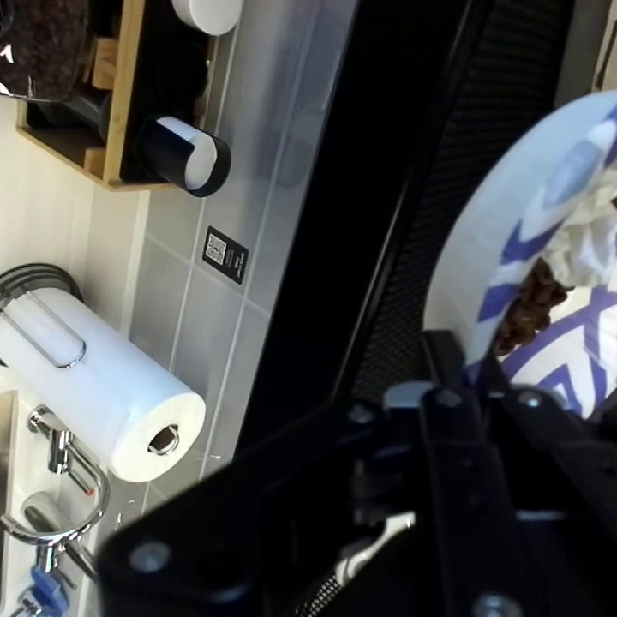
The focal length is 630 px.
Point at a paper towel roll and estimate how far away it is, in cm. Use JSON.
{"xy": [128, 408], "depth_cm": 74.0}
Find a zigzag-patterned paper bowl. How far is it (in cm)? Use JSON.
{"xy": [475, 281], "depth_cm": 15.4}
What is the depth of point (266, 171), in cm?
74.9
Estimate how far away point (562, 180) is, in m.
0.141
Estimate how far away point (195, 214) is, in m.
0.833
